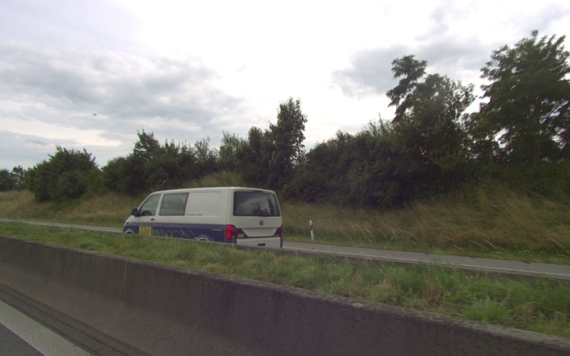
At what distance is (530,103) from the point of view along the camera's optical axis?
19349 mm

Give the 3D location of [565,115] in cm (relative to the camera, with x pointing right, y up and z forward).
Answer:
(1564, 339, 2201)

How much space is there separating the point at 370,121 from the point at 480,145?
7.17m

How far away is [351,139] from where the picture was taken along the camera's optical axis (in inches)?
1055

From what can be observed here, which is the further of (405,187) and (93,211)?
(93,211)

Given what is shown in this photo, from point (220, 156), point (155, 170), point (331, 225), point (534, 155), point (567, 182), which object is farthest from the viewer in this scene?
point (220, 156)

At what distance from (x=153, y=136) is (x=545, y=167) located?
39.6 metres

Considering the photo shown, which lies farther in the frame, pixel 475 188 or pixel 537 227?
pixel 475 188

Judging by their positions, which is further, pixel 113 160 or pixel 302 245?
pixel 113 160

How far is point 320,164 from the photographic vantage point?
27.0 meters

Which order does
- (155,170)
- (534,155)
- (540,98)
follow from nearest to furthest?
1. (540,98)
2. (534,155)
3. (155,170)

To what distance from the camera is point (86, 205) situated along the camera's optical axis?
50393mm

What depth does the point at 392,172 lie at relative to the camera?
22.4 metres

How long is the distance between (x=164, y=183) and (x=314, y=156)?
16.9 m

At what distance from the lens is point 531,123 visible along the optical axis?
19.4 metres

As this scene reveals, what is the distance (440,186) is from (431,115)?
3912 millimetres

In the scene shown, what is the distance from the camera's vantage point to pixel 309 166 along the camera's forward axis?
28.9 metres

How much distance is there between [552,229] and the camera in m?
15.5

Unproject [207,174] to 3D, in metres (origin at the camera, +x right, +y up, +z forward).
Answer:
(-8.50, 0.39, 42.91)

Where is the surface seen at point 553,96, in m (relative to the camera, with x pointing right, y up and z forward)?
(13.03, 3.82, 19.17)

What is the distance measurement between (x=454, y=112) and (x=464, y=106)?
1.95 feet

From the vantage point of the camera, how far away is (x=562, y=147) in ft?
72.7

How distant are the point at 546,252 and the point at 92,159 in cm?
6381
